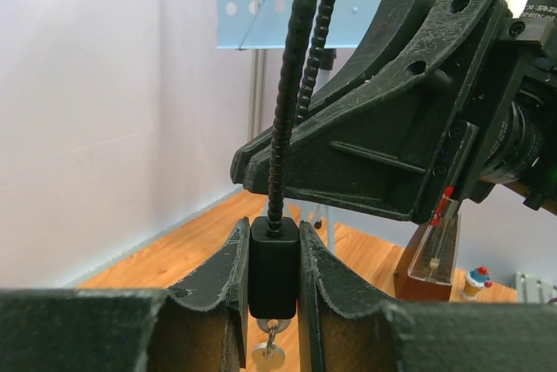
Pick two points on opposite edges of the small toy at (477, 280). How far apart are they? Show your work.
Actual size ≈ 6.6 cm
Opposite edges: (462, 293), (487, 272)
Size in pixels = √((487 - 462)² + (293 - 272)²) = 33 px
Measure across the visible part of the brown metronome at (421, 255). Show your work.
Actual size ≈ 9.8 cm
Opposite edges: (402, 253), (455, 259)
Size in pixels = √((455 - 402)² + (259 - 253)²) = 53 px
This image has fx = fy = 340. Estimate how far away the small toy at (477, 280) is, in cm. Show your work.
Distance from the camera = focal length × actual size / size in pixels = 340 × 6.6 / 33 = 68.0 cm
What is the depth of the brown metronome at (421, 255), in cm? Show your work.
Distance from the camera = focal length × actual size / size in pixels = 340 × 9.8 / 53 = 62.9 cm
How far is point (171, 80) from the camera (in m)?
0.694
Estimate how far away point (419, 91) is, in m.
0.140
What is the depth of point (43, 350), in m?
0.031
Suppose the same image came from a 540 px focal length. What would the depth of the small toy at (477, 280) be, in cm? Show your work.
Distance from the camera = focal length × actual size / size in pixels = 540 × 6.6 / 33 = 108.0 cm
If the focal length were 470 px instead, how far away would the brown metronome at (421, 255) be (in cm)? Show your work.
Distance from the camera = focal length × actual size / size in pixels = 470 × 9.8 / 53 = 86.9 cm
